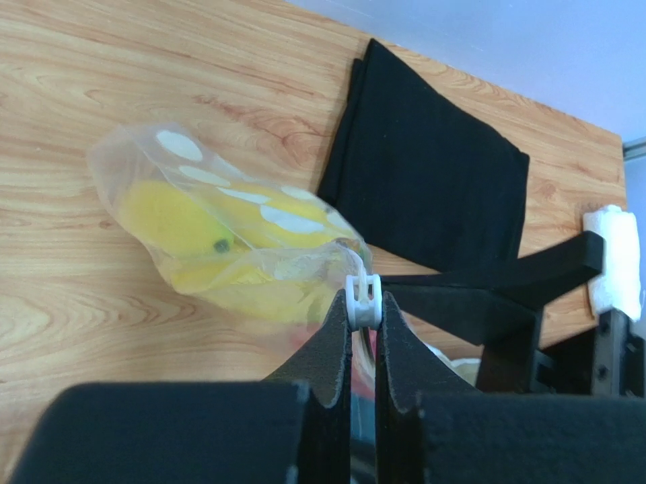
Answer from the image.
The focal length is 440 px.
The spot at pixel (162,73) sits 15.7 inches from the camera.
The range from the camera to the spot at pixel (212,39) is 16.7 inches.
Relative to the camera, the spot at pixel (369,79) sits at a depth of 18.9 inches.
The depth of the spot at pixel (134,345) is 14.3 inches.
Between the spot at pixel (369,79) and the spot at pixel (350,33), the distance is 2.6 inches.
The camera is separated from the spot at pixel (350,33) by 19.7 inches.
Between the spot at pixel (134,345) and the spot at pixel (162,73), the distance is 9.2 inches.
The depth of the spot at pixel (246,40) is 17.3 inches.
